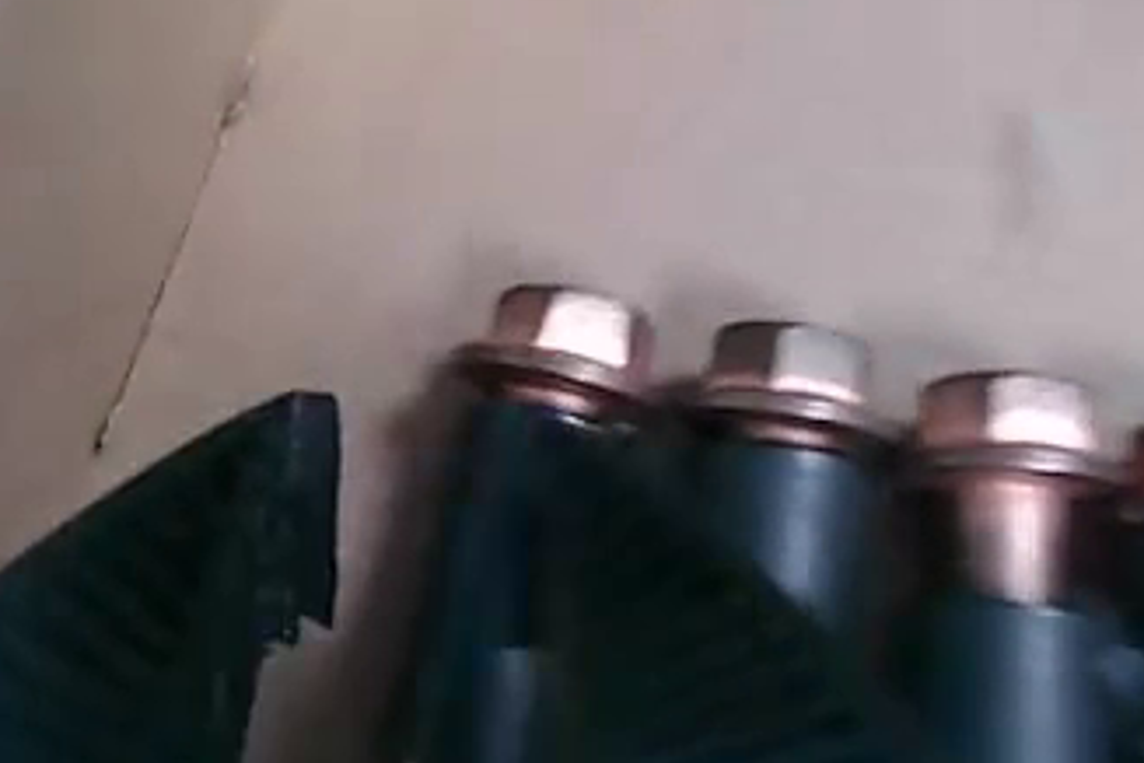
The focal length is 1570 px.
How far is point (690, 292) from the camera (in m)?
0.165
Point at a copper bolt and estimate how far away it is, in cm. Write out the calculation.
Pixel: (1012, 449)
Endpoints: (983, 377), (1066, 585)
Span in pixels = √((1066 − 983)² + (585 − 377)²) = 224 px
Real span ≈ 1.9 cm
Distance = focal length × real span / span in pixels = 1570 × 1.9 / 224 = 13.3 cm
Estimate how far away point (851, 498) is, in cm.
14.2
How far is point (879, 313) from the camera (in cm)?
16.0
